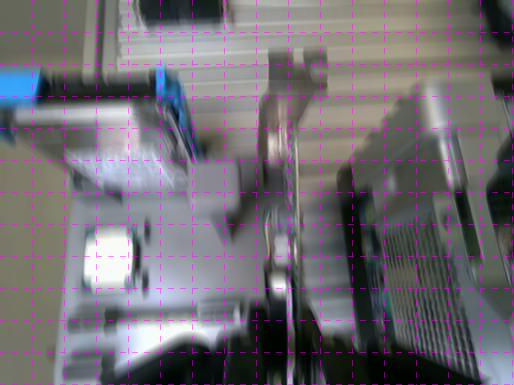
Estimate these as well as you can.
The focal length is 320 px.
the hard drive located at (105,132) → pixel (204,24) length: 24.7 cm
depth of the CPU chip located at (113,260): 27.5 cm
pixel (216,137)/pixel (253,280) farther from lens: pixel (216,137)
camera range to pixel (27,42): 124.5 cm
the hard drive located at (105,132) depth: 18.6 cm
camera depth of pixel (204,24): 36.9 cm
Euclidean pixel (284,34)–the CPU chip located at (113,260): 31.0 cm
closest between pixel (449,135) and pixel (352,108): pixel (449,135)
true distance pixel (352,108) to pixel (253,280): 21.2 cm
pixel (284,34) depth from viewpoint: 37.1 cm
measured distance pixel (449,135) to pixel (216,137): 22.5 cm
